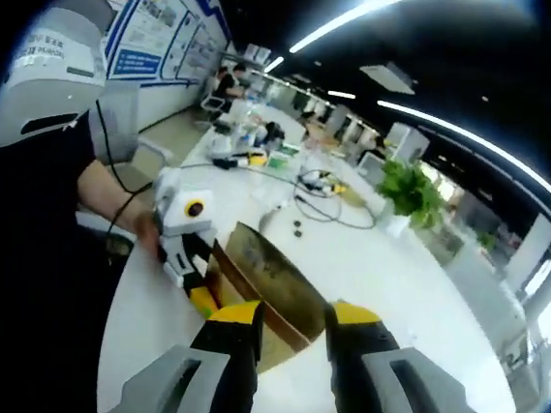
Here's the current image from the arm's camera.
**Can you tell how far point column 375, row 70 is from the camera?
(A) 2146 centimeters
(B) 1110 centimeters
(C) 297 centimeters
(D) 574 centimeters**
C

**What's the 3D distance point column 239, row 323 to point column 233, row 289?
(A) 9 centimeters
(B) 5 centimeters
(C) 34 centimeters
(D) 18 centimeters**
A

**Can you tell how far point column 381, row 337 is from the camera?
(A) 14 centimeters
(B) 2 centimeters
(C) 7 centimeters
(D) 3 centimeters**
C

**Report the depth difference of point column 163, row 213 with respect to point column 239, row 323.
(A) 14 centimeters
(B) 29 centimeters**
A

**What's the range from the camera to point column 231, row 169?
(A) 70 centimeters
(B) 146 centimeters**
A

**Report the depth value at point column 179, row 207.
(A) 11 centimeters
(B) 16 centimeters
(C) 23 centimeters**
C

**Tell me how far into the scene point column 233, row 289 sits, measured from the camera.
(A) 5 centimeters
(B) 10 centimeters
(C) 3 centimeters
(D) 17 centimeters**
D

